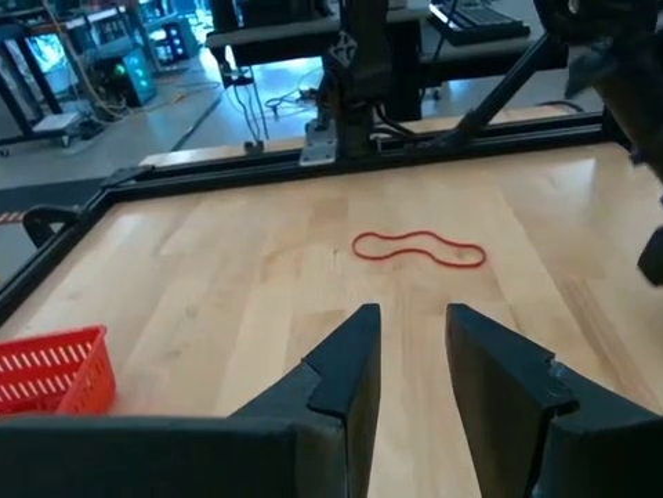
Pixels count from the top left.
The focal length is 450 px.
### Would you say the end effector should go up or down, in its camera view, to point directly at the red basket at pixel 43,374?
down

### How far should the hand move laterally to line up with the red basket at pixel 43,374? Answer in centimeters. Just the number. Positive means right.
-26.5

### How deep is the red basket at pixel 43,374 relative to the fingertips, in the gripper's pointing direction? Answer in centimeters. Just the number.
19.1

